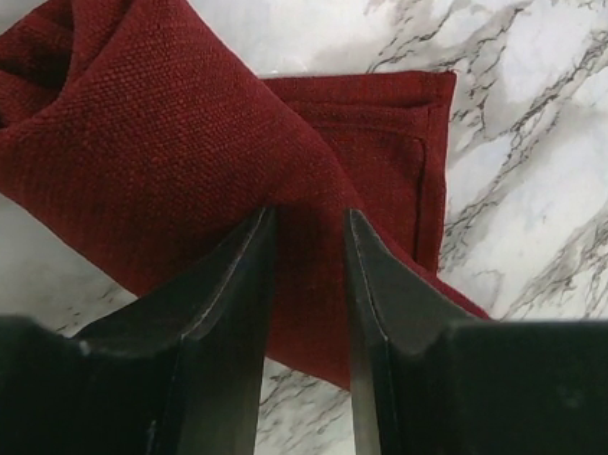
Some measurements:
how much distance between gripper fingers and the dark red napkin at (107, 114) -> About 2.3 in.
